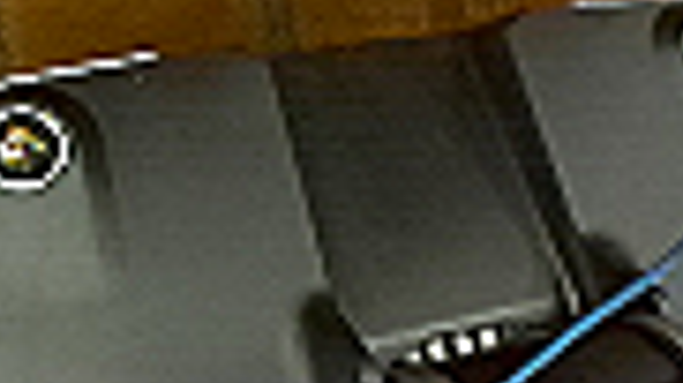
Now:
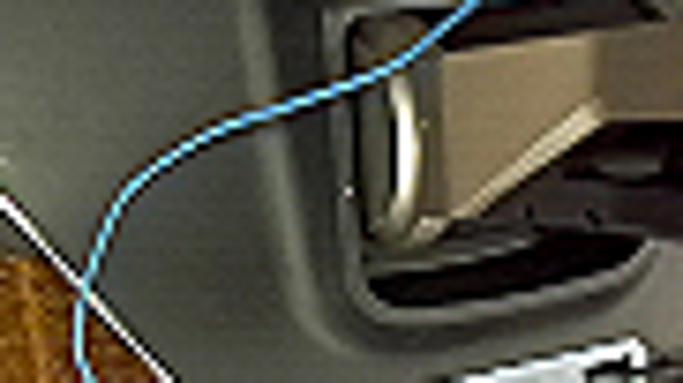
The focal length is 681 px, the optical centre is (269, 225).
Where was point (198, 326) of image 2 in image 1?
out of view
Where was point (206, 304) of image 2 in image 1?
out of view
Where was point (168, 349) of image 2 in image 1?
out of view
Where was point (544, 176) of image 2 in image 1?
out of view
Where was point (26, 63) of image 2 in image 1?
out of view
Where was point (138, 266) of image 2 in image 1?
out of view
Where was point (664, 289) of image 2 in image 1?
out of view
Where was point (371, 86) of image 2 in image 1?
out of view
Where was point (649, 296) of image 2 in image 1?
out of view
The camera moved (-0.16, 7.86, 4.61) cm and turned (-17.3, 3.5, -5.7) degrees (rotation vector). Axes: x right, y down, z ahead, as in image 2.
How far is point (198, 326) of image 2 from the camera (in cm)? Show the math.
Match in image 1: out of view, so can't triangulate
Estimated depth ≈ 37.9 cm
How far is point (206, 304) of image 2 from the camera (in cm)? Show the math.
Match in image 1: out of view, so can't triangulate
Estimated depth ≈ 37.9 cm
